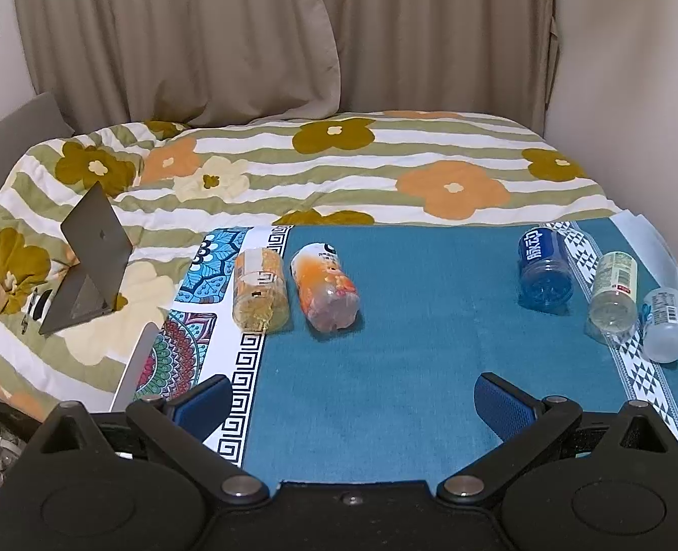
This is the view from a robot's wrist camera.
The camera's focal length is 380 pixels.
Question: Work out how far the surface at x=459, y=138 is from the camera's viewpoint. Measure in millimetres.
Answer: About 1116 millimetres.

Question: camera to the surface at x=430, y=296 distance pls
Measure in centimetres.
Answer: It's roughly 42.3 centimetres from the lens.

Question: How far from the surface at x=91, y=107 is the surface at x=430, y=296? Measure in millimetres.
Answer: My estimate is 1655 millimetres.

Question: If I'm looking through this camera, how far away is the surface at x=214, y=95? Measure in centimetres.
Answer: About 137.4 centimetres from the camera.

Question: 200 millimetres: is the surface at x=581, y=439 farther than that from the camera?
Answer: No

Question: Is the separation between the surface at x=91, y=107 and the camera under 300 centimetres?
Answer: Yes

